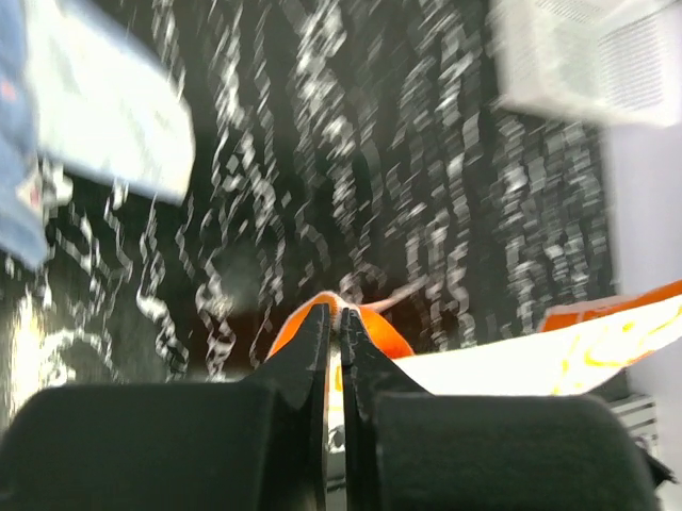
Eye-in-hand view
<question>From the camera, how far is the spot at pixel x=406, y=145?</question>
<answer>About 0.555 metres</answer>
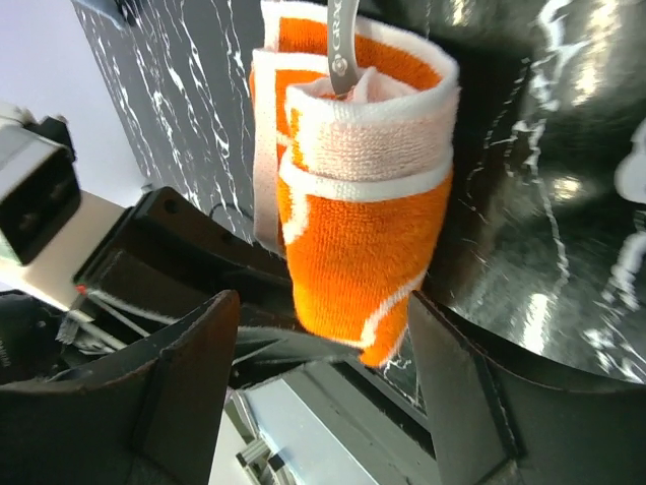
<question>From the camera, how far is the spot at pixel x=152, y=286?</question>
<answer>About 0.177 metres</answer>
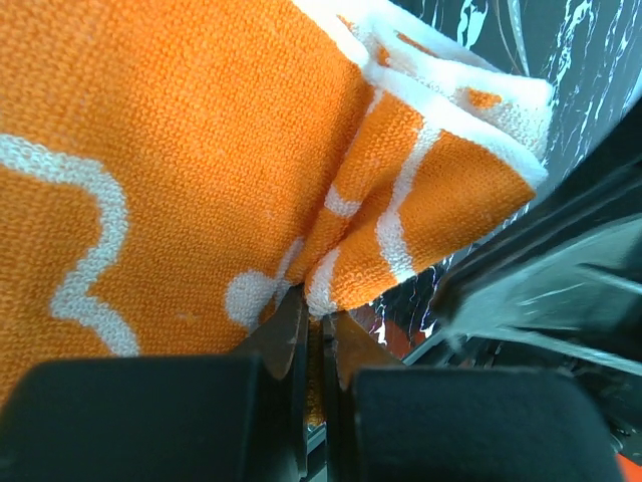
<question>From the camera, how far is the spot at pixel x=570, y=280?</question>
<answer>About 0.103 metres</answer>
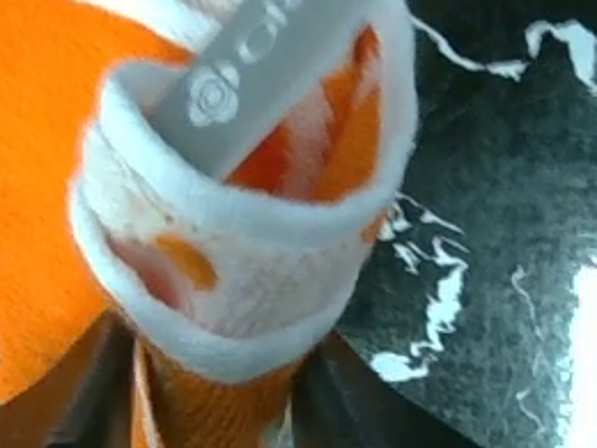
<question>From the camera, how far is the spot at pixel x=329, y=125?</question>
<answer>About 0.126 metres</answer>
